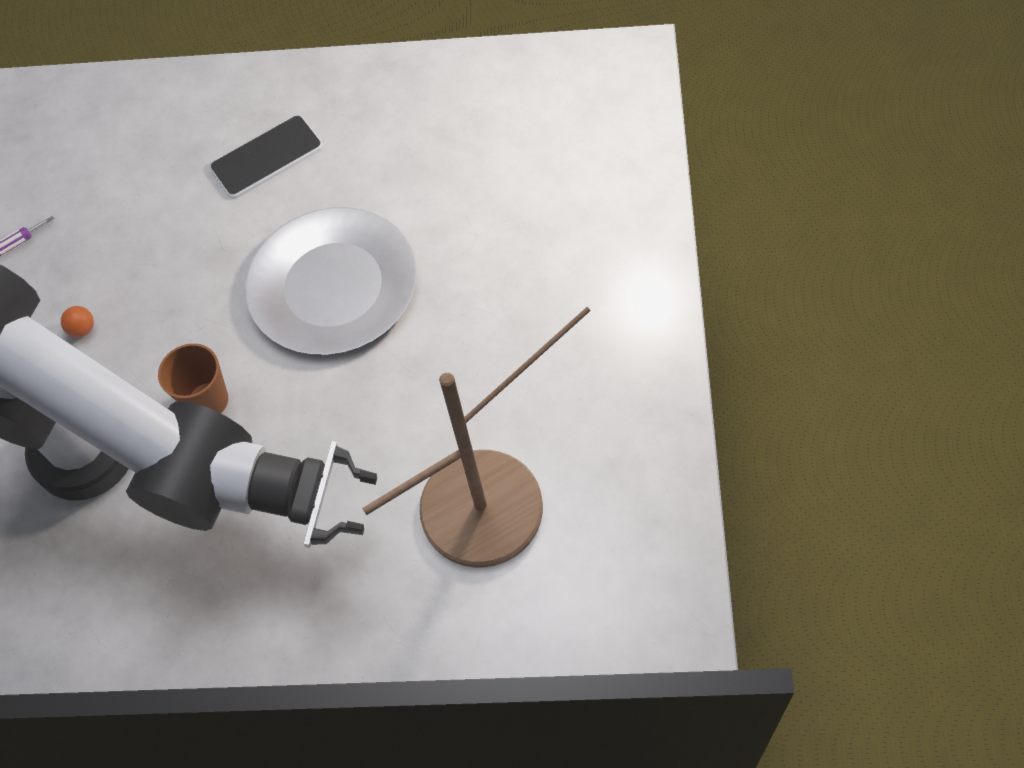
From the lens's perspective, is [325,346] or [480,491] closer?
[480,491]

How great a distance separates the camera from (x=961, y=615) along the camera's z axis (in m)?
2.226

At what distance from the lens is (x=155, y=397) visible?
1529 millimetres

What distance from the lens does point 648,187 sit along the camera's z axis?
1616mm

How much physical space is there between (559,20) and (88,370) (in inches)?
78.08

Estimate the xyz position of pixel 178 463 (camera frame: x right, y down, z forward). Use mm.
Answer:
(-335, 80, 1252)

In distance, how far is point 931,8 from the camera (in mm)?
2876

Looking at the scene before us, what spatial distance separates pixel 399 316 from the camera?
153.5cm

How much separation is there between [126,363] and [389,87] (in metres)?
0.524

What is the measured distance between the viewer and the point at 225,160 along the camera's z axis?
5.511 ft

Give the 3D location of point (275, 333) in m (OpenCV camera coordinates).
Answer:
(-0.292, -0.062, 1.539)

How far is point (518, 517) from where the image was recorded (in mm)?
1404

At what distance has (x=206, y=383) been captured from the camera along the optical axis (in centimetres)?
152.7

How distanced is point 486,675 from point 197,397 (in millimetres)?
460

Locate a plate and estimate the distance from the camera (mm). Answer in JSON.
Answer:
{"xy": [330, 280], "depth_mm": 1583}

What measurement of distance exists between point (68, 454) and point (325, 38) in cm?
180.5

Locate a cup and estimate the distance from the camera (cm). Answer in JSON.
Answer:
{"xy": [194, 376], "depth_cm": 151.1}

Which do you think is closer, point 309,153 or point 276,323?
point 276,323

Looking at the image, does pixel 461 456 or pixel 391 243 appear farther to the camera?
pixel 391 243
